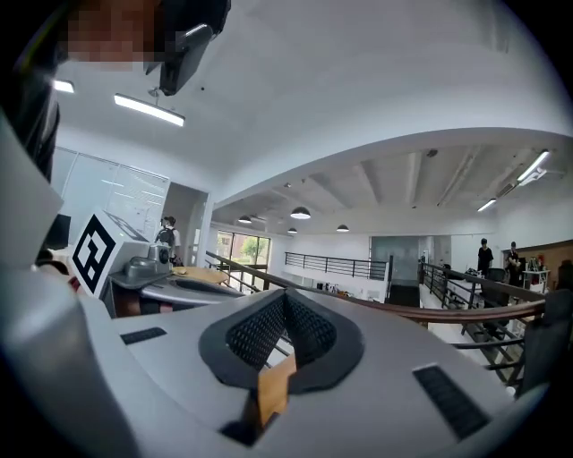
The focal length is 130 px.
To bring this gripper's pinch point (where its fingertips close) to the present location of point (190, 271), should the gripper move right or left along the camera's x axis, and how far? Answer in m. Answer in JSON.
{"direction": "left", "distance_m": 1.443}

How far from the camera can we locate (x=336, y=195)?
16.637ft

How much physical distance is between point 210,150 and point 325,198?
4.243 meters

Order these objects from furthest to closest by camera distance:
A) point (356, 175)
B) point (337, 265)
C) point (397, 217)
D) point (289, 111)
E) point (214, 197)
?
1. point (337, 265)
2. point (397, 217)
3. point (356, 175)
4. point (214, 197)
5. point (289, 111)

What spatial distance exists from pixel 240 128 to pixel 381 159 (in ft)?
11.114

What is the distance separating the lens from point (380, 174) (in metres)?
3.474

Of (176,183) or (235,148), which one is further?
(235,148)

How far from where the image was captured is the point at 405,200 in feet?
14.735

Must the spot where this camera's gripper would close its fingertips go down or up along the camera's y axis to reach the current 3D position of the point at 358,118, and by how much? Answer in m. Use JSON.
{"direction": "up", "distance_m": 0.964}

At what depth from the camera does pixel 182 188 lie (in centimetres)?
234.9

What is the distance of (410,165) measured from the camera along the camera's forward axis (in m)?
2.635

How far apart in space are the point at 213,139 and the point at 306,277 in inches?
283.33

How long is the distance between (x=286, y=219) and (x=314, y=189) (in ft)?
9.375

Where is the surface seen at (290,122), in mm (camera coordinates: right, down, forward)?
(20, -1390, 1582)

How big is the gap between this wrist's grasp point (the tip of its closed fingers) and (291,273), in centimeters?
814.3

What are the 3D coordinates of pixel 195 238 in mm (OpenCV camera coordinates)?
(-2058, 301, 2648)

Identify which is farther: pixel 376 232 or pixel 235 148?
pixel 376 232

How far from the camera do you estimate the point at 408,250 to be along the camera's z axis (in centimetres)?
460.5

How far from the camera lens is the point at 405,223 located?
4641 mm

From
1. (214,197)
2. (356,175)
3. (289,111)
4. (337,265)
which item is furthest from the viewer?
(337,265)

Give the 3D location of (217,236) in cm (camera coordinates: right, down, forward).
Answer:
(-312.6, 51.6, 549.7)

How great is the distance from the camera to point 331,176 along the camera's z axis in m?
3.964

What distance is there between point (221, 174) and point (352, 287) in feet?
22.484

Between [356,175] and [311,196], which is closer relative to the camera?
[356,175]

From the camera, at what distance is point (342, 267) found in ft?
20.197

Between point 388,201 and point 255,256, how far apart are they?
6.888 metres

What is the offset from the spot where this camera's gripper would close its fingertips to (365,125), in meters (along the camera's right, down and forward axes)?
(0.621, -0.848, 0.754)
